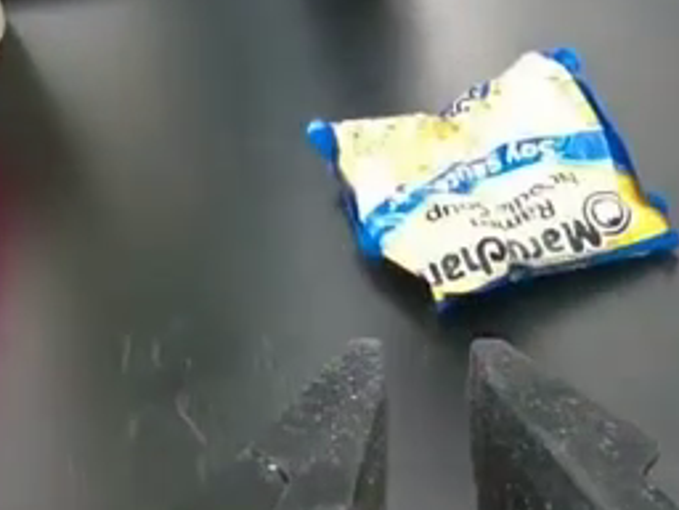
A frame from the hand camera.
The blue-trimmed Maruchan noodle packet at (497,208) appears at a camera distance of 0.34 m.
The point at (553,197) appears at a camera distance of 0.33 m.
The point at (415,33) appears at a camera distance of 0.48 m.
